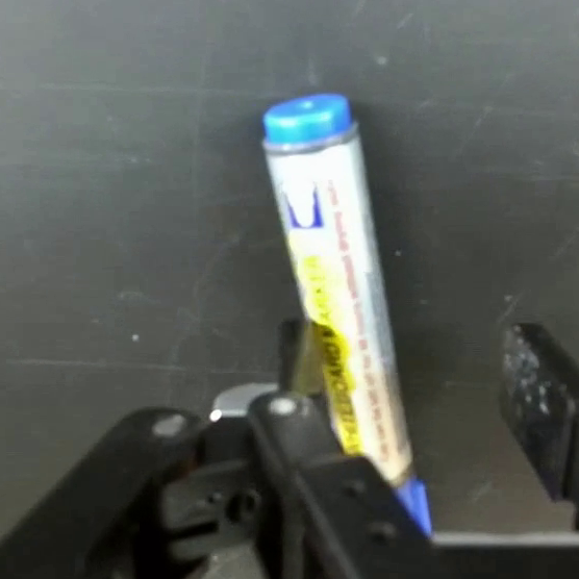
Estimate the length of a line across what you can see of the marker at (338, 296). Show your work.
Real span ~ 1.8 cm
Edges: (301, 303), (384, 289)
Span in the image = sqrt((384 - 301)**2 + (303 - 289)**2) = 84 px
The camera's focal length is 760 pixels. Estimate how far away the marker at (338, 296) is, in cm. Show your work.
Depth = focal length * real span / span in the image = 760 * 1.8 / 84 = 16.3 cm
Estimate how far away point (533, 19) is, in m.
0.154
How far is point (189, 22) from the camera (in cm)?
15.3
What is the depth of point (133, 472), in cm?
10.7
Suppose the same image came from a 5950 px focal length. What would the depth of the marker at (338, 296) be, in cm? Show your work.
Depth = focal length * real span / span in the image = 5950 * 1.8 / 84 = 127.5 cm
